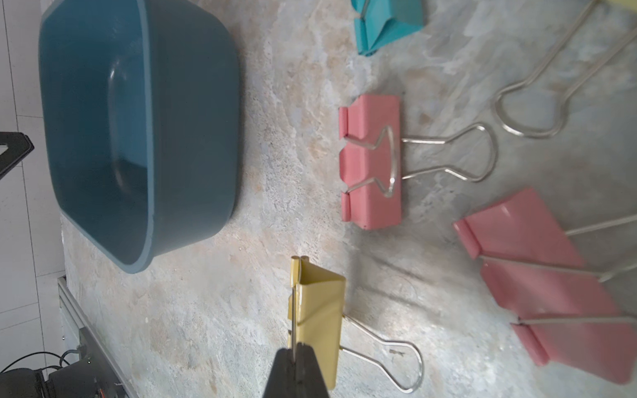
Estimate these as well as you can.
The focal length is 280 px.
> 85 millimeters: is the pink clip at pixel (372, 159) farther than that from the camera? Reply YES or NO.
YES
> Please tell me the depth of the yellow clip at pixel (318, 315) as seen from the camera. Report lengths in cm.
Close to 11.1 centimeters.
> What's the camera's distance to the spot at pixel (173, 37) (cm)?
It's roughly 13.2 centimeters from the lens.
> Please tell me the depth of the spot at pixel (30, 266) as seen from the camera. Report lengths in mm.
577 millimeters or so.
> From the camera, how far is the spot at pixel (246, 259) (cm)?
Around 19.9 centimeters.
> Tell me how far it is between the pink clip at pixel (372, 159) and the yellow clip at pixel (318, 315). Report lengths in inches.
roughly 2.5 inches
